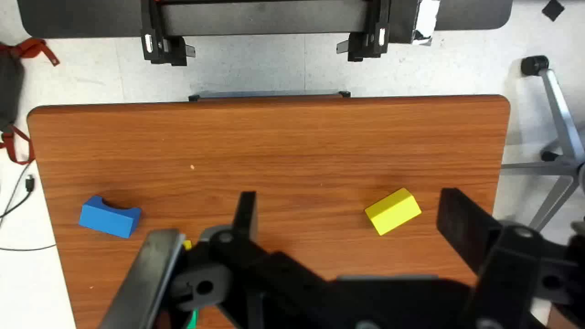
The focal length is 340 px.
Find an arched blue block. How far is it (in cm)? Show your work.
Position in the image: (109, 218)
Endpoints: (105, 233), (113, 205)
Size in the image = √((113 - 105)² + (233 - 205)²) = 29 px
Actual size ≈ 3.5 cm
Distance = focal length × actual size / size in the image = 340 × 3.5 / 29 = 41.0 cm
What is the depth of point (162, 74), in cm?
109.5
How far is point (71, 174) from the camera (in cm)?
41.6
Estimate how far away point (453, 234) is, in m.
0.148
